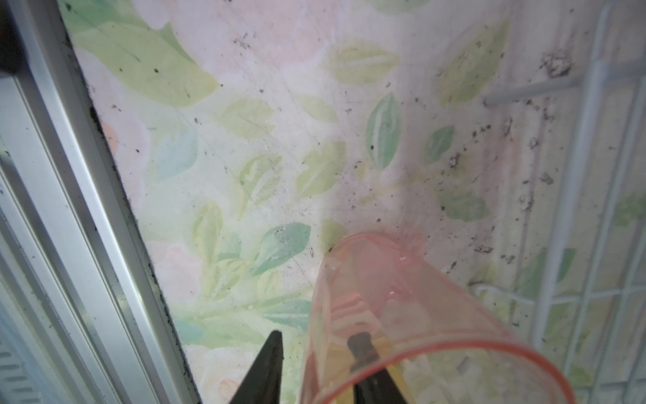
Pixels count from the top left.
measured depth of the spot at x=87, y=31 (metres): 0.108
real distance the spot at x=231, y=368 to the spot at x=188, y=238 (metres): 0.103
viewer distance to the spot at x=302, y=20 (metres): 0.109
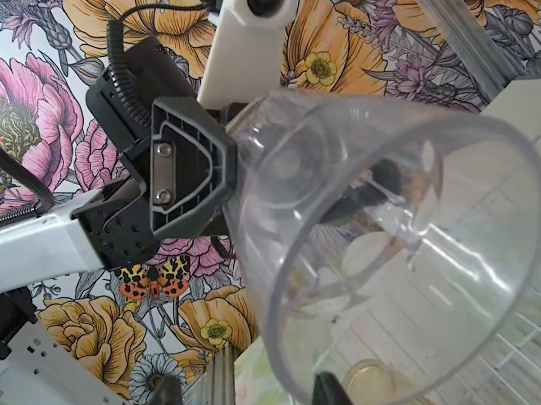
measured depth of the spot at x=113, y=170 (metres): 0.696
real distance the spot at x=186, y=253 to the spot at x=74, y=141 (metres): 0.290
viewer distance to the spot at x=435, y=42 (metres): 0.716
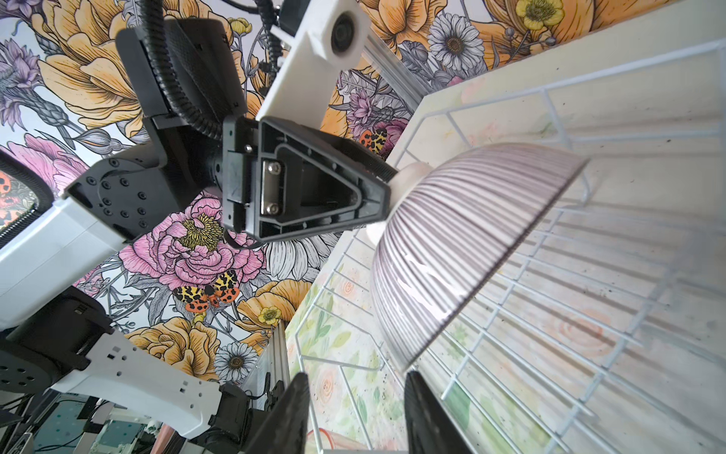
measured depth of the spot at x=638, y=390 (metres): 0.162
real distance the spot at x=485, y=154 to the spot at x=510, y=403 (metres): 0.222
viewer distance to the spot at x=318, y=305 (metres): 0.583
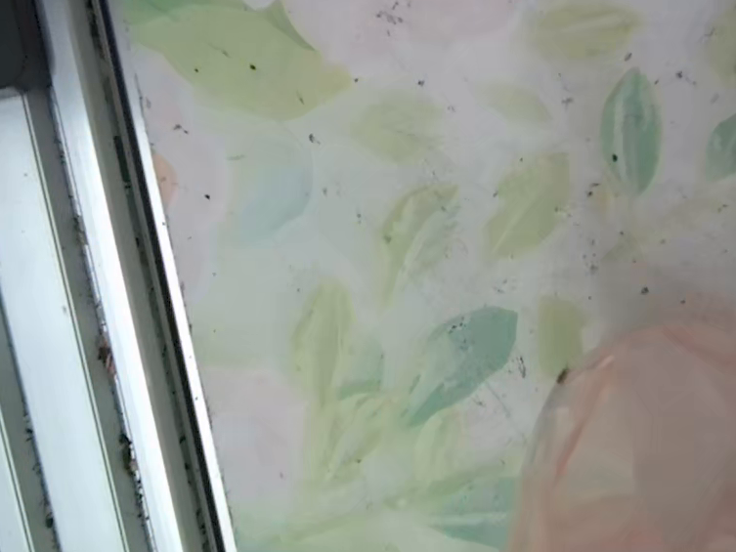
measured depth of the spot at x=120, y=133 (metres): 0.225
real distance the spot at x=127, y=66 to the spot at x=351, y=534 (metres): 0.156
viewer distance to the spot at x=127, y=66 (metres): 0.219
